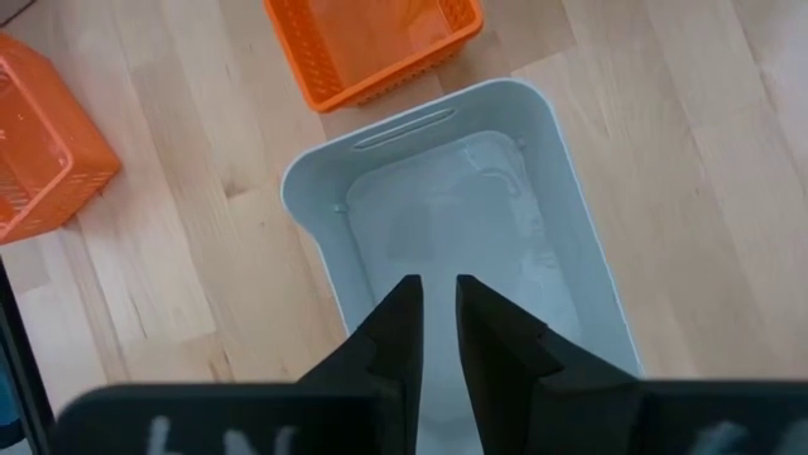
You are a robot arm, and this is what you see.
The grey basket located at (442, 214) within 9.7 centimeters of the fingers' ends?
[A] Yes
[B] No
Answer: [B]
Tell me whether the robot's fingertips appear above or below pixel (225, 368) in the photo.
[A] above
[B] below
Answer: [A]
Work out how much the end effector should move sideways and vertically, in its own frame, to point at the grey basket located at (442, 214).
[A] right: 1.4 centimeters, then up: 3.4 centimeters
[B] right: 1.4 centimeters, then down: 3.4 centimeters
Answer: [B]
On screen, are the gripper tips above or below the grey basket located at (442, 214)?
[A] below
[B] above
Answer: [A]
